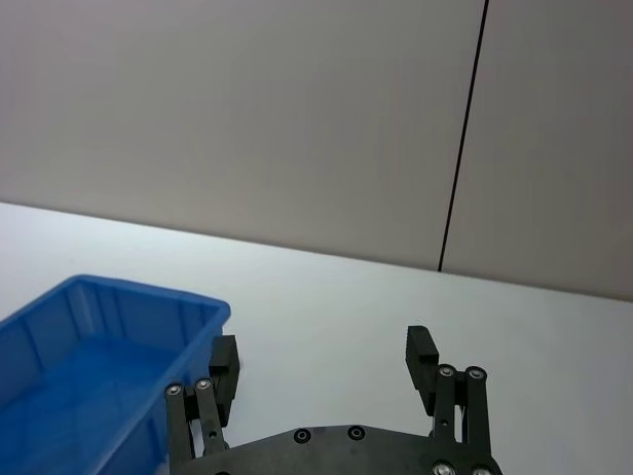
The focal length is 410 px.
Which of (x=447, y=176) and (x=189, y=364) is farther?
(x=447, y=176)

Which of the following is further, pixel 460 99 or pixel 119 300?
pixel 460 99

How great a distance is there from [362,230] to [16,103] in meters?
0.590

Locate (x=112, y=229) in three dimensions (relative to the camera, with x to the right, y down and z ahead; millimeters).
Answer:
(-331, -12, 648)

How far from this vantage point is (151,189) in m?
0.647

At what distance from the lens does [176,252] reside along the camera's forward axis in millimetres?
593

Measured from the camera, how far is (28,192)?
0.720m

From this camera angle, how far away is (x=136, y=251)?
0.594m

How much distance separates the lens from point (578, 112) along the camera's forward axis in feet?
1.453

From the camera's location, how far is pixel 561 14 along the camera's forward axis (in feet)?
1.349

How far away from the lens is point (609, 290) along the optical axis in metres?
0.517

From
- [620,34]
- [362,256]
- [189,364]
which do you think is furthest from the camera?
[362,256]

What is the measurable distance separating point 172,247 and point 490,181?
1.489 ft

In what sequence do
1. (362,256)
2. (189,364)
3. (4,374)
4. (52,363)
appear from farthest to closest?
(362,256) → (52,363) → (4,374) → (189,364)

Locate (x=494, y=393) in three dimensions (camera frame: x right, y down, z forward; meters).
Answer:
(0.166, 0.145, 0.377)

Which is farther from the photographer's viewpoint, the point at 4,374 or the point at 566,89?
the point at 566,89

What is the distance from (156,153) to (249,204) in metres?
0.163

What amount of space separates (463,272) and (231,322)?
32.2 centimetres

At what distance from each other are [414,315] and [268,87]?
0.342 m

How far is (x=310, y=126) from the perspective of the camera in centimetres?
53.5

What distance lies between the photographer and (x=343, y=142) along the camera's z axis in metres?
0.532

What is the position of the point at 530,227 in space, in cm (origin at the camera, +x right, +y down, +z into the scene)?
(27.1, -1.2, 51.2)

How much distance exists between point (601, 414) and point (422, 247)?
273mm
